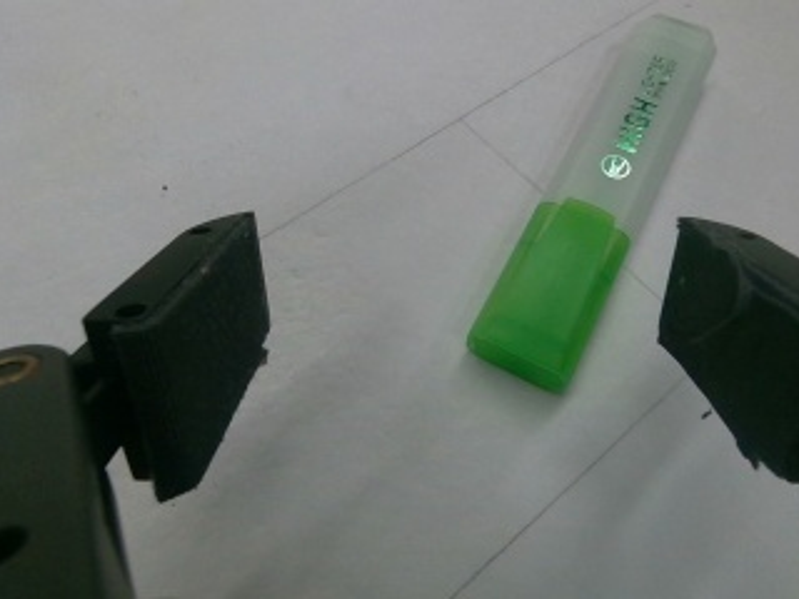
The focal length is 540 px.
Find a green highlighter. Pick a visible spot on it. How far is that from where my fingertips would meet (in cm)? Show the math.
Where the fingertips would meet: pixel (453, 276), depth ≈ 10.8 cm
Green highlighter: pixel (538, 318), depth ≈ 12.0 cm
Forward = object depth - fingertip depth = 12.0 - 10.8 = 1.2 cm
Right of the fingertips ≈ 1.9 cm
Down from the fingertips ≈ 0.9 cm
Straight-line distance = √(forward² + right² + down²) = √(1.2² + 1.9² + 0.9²) = 2.4 cm
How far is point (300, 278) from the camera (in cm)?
13.7
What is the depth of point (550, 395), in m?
0.123
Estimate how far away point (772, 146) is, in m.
0.155
